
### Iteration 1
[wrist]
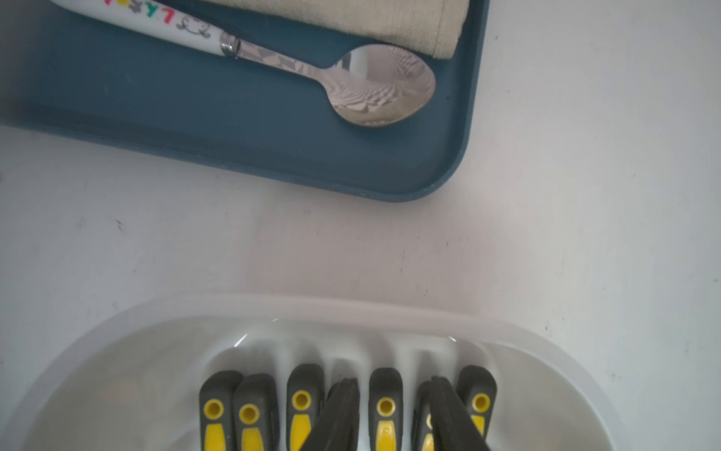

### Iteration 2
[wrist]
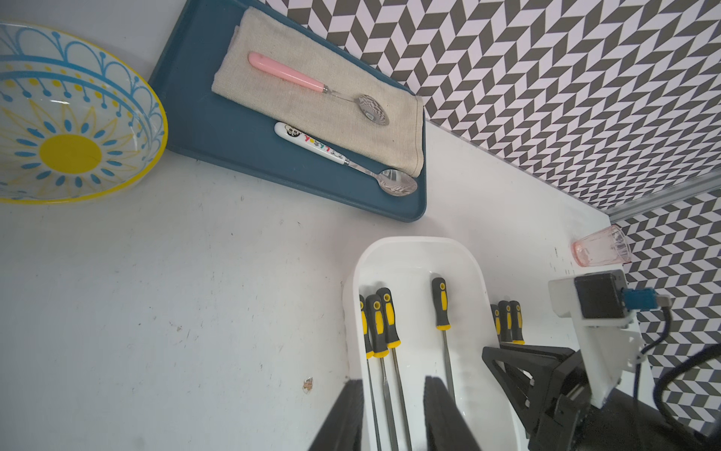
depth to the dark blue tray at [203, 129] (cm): 27.0
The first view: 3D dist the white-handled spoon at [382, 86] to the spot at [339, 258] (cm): 8.5
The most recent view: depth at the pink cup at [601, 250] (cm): 52.6
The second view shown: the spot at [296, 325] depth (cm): 25.9
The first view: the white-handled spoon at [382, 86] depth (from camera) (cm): 12.6
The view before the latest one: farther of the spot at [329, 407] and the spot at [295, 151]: spot at [295, 151]
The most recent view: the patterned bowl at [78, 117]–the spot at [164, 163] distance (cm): 6.6
